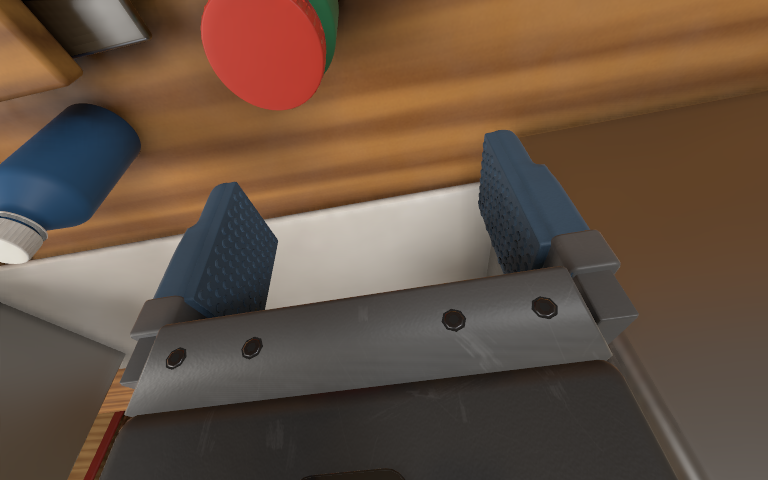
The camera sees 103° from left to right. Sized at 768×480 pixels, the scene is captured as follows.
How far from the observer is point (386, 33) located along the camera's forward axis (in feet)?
0.741

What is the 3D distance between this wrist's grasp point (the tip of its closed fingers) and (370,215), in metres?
0.225

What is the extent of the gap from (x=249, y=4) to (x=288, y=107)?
4.7cm

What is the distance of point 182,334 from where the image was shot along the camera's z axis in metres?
0.072

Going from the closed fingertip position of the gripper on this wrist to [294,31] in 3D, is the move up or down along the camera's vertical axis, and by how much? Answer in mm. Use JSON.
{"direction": "up", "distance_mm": 78}

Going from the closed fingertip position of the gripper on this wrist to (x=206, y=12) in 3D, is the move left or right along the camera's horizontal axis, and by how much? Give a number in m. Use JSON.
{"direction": "left", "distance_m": 0.071}

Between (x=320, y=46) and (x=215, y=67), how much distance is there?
54mm

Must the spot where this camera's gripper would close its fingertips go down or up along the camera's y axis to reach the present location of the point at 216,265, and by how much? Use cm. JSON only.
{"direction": "down", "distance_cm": 2.7}

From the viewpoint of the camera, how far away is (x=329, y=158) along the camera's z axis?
306 mm

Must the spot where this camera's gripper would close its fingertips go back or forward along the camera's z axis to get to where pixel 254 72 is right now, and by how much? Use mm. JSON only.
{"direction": "forward", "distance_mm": 26}

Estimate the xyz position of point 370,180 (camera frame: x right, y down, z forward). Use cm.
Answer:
(-1.4, -6.4, 33.1)

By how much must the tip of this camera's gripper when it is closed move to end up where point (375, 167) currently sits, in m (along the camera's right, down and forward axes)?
(-0.001, -0.055, 0.188)

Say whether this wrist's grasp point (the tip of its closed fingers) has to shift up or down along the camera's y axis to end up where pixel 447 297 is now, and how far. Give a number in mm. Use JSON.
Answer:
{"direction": "down", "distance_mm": 32}

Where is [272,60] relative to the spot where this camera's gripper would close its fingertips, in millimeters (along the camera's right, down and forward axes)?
(-48, -69, 22)

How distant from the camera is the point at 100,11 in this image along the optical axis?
0.622 feet

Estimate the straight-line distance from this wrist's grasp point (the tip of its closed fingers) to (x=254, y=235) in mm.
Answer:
49

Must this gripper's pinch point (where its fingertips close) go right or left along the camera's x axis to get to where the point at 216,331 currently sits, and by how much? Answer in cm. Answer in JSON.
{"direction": "left", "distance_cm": 3.1}

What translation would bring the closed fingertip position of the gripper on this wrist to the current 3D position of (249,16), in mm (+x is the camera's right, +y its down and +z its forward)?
(-53, -81, 8)

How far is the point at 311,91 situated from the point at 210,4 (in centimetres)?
5.3

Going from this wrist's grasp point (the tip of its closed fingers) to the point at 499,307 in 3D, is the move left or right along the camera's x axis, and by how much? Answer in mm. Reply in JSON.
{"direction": "right", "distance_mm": 31}
